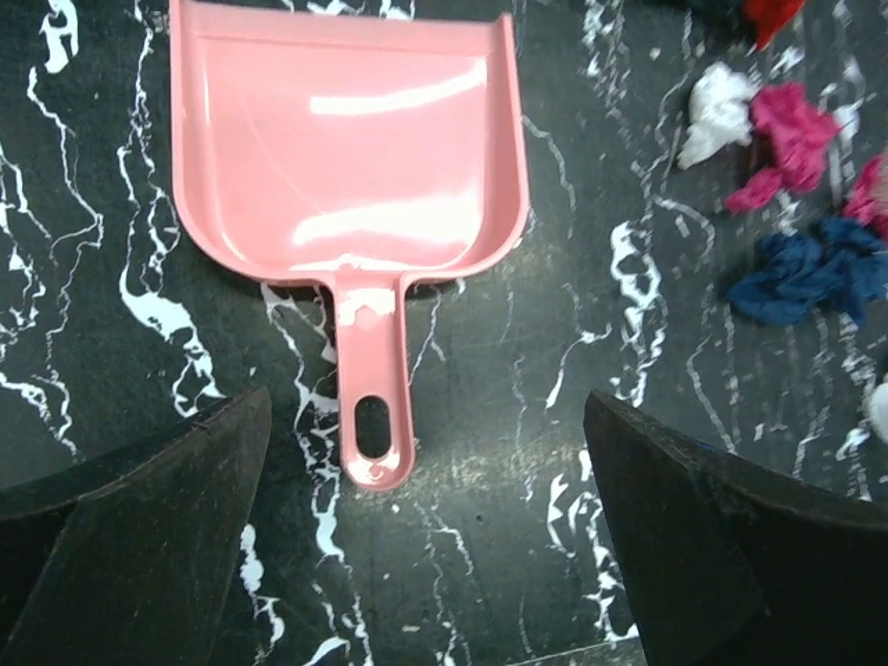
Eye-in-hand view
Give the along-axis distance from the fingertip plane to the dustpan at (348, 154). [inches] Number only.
5.2

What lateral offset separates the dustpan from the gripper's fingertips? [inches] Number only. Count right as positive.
-1.4

